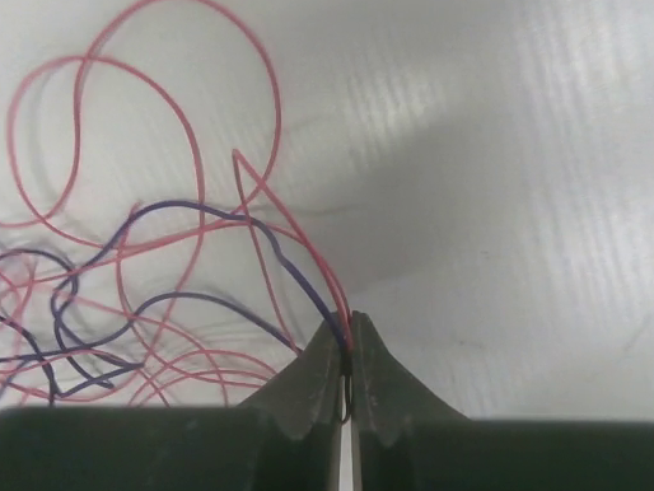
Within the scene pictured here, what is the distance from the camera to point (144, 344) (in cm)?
19.4

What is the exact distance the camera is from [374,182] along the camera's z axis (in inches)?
5.96

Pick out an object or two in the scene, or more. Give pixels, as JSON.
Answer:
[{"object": "purple strand", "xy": [313, 293]}]

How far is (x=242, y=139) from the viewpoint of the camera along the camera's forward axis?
0.520 ft

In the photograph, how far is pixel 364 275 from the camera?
0.16 metres

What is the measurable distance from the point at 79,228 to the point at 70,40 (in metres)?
0.06

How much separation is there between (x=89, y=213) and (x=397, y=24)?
0.12 meters

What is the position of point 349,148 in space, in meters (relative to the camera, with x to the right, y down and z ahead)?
(0.007, -0.029, 0.150)

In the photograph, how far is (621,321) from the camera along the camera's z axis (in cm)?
14.4

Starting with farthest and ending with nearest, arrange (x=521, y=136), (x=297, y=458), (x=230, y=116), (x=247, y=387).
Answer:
(x=247, y=387), (x=230, y=116), (x=521, y=136), (x=297, y=458)

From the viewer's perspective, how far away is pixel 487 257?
14.8 cm

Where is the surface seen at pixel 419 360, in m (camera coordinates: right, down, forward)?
(0.031, 0.038, 0.165)

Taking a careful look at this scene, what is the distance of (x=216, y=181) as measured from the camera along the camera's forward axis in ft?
0.54

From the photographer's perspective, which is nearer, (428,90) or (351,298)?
(428,90)

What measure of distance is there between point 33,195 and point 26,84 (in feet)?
0.13

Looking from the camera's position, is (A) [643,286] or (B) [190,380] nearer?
(A) [643,286]

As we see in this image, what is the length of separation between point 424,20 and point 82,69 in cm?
11.1

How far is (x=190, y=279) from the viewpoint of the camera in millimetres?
179
